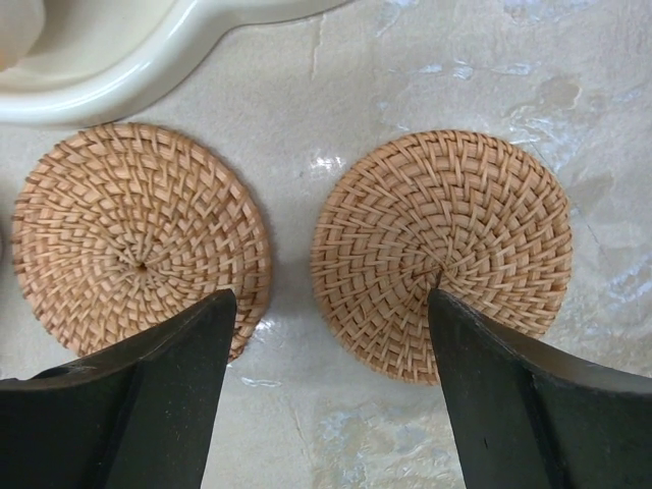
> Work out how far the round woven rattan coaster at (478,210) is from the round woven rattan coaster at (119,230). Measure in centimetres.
13.6
